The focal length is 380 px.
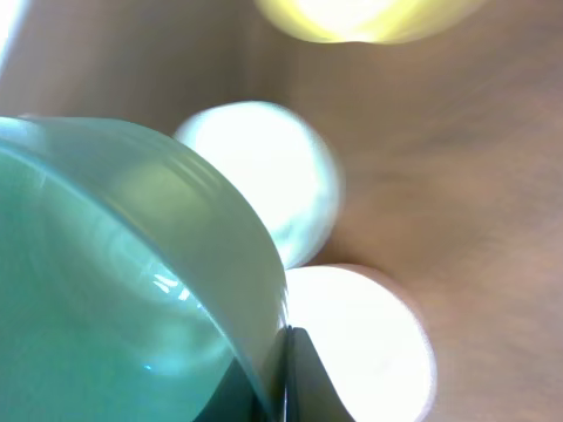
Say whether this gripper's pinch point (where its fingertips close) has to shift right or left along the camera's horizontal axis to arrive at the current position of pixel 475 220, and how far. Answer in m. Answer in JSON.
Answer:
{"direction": "right", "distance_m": 0.123}

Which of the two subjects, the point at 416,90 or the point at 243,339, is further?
the point at 416,90

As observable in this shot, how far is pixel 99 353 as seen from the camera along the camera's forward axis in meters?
0.137

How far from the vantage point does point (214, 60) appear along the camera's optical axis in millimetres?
319

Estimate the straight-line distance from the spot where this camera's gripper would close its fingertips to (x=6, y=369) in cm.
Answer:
10.0

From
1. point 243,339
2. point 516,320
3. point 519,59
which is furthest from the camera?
point 516,320

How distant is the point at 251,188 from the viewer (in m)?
0.296

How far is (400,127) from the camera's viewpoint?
0.824 feet

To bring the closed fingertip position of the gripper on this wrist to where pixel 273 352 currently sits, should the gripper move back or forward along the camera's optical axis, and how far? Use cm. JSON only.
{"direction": "back", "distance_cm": 1.8}

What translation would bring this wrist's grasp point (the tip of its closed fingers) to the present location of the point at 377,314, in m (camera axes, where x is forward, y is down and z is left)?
(0.185, 0.041, -0.073)

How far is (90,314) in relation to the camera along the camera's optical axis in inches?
5.51

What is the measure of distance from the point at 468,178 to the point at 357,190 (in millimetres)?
72

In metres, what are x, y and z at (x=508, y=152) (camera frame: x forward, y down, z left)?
(0.223, -0.034, -0.131)

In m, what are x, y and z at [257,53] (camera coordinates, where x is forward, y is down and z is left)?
(0.296, -0.124, 0.019)

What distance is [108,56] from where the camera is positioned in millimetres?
387

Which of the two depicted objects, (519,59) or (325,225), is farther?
(325,225)

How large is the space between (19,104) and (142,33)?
0.861 feet

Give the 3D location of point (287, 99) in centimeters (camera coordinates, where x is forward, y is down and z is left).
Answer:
(29.0, -8.5, -0.5)

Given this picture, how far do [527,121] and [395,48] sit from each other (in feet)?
0.290

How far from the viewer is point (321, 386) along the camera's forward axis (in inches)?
2.54

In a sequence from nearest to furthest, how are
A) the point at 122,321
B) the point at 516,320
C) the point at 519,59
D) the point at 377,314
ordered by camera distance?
the point at 122,321 < the point at 519,59 < the point at 516,320 < the point at 377,314

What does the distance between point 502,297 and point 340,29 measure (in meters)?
0.202

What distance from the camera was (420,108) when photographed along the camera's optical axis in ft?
0.797

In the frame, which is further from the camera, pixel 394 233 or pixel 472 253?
pixel 394 233

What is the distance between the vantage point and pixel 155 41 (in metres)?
0.349

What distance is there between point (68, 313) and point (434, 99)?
0.746 ft

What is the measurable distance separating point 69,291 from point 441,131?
219 millimetres
